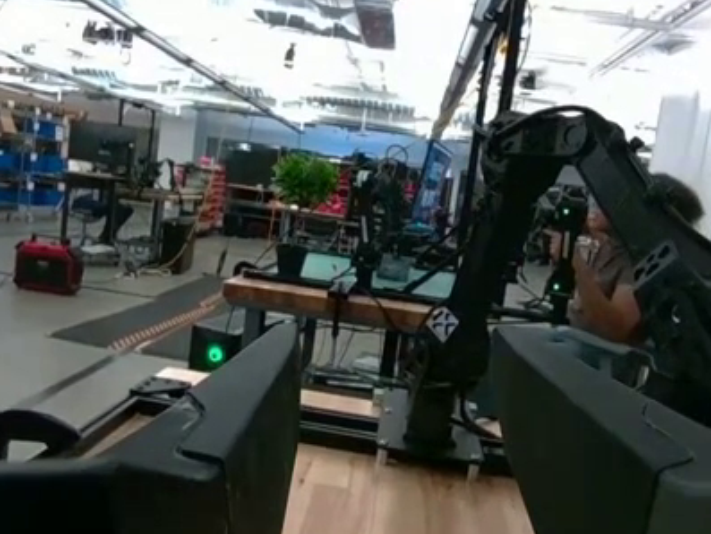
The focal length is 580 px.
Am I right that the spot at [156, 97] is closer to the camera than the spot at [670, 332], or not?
no

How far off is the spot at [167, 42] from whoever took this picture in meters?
roughly 5.29 meters

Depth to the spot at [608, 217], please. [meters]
roughly 0.51 meters

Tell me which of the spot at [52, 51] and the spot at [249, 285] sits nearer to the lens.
the spot at [249, 285]

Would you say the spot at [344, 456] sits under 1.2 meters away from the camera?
yes

